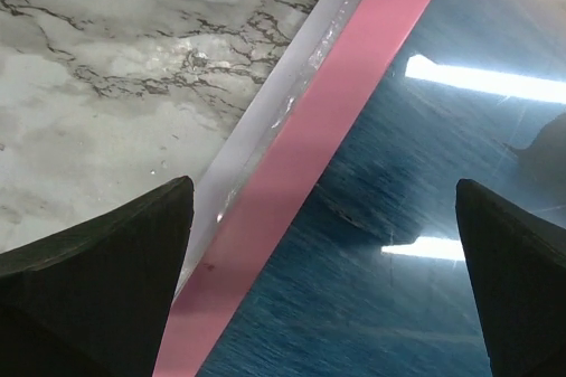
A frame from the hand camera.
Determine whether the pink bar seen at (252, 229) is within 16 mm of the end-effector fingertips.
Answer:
no
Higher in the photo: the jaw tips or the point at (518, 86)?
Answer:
the point at (518, 86)
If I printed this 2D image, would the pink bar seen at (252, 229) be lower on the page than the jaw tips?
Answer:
yes
